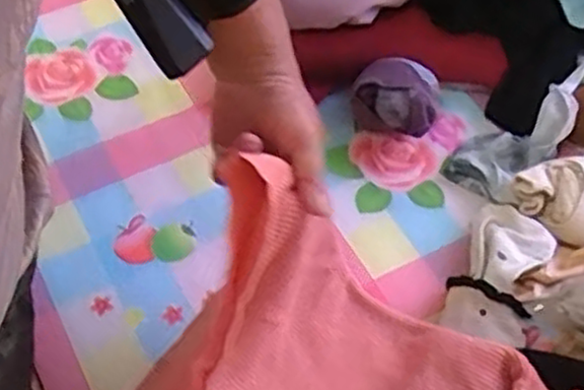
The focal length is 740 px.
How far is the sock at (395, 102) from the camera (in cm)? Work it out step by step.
Opposite edges: (352, 93), (438, 93)
Real span ≈ 8.4 cm
Span in pixels = 438 - 352 = 86 px
Distance = focal length · real span / span in pixels = 740 · 8.4 / 86 = 72.3 cm
